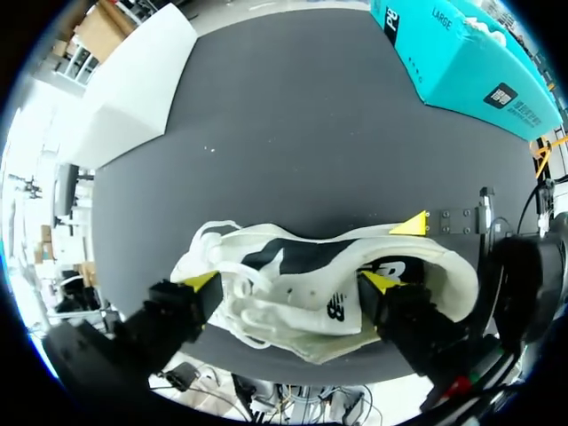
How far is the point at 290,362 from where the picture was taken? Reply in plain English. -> The depth of the point at 290,362 is 190 mm.
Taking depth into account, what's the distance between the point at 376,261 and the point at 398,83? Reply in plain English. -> distance from the point at 376,261 to the point at 398,83 is roughly 241 mm
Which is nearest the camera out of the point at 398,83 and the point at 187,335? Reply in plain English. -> Of the point at 398,83 and the point at 187,335, nearest the camera position is the point at 187,335.
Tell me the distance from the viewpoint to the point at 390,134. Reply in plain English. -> Relative to the camera, the point at 390,134 sits at a depth of 187 mm.
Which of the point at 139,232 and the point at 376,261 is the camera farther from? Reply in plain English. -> Between the point at 139,232 and the point at 376,261, the one lying at greater depth is the point at 139,232.
